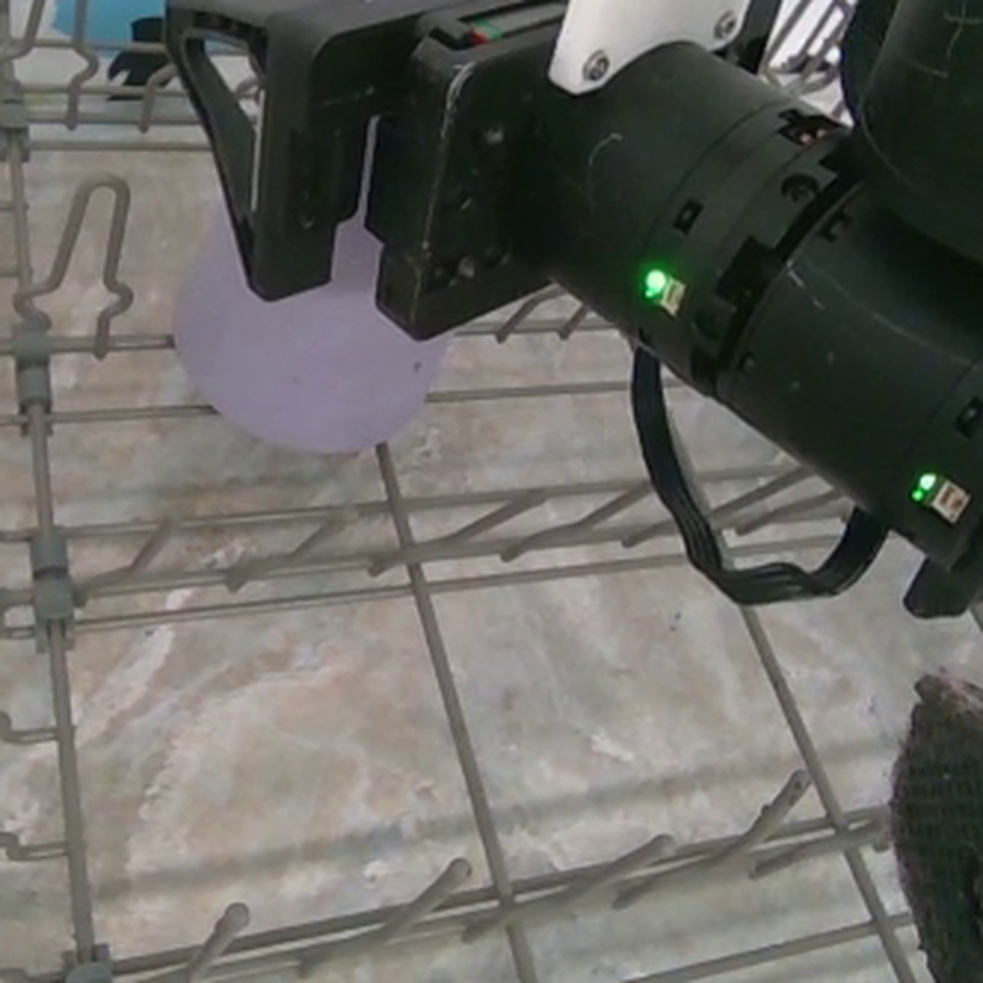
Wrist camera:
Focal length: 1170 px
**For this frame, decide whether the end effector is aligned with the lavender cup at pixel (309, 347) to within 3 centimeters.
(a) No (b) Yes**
a

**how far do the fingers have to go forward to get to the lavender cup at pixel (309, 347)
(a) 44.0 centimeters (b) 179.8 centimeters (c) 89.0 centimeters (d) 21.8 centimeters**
d

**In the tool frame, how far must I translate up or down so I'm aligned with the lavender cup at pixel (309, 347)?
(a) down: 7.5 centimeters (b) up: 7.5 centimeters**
a

